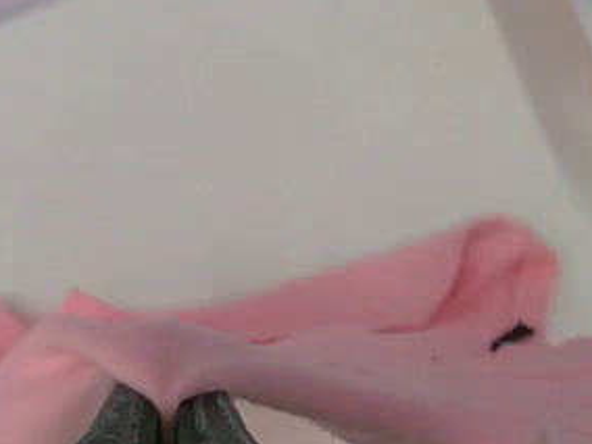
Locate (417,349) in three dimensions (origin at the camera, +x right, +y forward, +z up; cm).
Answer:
(6.1, 47.4, -6.6)

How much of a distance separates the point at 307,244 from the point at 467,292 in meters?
0.098

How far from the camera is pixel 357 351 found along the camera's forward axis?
477mm

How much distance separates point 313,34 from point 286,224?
138mm

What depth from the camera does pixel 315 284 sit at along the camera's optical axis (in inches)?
20.32

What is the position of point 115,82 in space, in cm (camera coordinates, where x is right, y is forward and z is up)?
(-13.0, 63.8, 10.0)

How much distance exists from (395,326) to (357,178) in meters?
0.099

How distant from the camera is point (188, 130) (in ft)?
1.970

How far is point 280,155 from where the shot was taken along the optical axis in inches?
22.46

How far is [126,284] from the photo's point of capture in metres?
0.562

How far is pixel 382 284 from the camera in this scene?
507 millimetres

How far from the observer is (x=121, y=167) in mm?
603

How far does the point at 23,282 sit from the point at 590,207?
0.352 m

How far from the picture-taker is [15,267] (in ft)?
1.948

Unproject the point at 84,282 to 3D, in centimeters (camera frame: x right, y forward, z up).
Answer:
(-13.8, 57.2, -3.9)

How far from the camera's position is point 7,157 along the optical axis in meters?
0.638

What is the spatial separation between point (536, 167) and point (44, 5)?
0.398m

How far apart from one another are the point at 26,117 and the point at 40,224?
9.4cm
